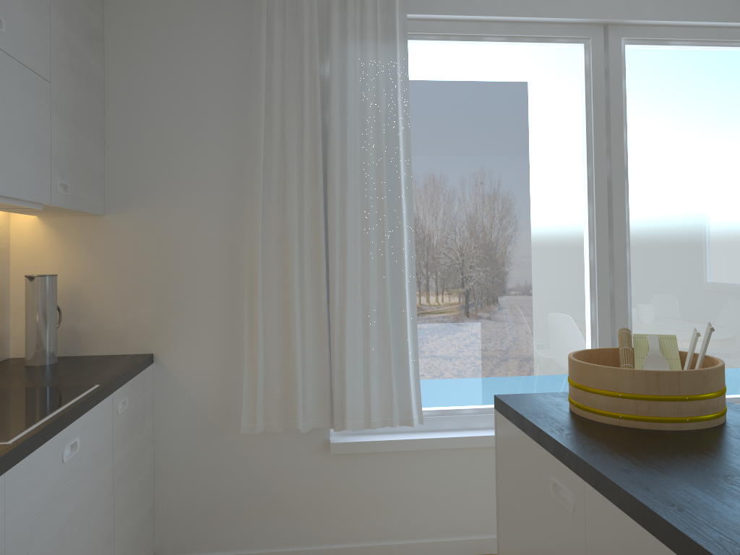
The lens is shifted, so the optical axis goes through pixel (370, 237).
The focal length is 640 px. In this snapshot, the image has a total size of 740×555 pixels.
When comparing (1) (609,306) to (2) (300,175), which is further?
(1) (609,306)

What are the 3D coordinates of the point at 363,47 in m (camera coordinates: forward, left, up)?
(2.83, 0.03, 0.84)

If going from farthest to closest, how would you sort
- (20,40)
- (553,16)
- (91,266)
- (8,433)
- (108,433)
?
(553,16), (91,266), (108,433), (20,40), (8,433)

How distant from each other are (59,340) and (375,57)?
1834 mm

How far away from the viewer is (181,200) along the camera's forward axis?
2.80 metres

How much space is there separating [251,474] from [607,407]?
1.78 metres

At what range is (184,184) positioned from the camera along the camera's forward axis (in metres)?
2.80

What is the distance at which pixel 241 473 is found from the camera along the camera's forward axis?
2797mm

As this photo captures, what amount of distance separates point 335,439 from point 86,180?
152 cm

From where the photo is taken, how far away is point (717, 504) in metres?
1.05

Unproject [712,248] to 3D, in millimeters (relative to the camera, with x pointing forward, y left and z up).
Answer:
(3162, -1691, -58)

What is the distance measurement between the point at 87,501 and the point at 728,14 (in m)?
3.40

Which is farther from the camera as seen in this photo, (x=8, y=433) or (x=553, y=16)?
(x=553, y=16)

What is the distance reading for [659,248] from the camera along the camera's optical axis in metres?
3.13

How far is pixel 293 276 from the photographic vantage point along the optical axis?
2745 millimetres

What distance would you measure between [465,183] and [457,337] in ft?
2.38

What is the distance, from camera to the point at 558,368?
3.06m

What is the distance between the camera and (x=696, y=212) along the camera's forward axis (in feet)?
10.4

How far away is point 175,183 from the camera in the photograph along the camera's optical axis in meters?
2.80

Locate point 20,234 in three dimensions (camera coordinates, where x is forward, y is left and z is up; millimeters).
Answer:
(2725, 1489, 11)

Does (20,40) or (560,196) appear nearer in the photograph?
(20,40)

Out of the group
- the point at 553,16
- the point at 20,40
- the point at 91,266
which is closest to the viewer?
the point at 20,40

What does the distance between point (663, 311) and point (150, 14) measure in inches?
109
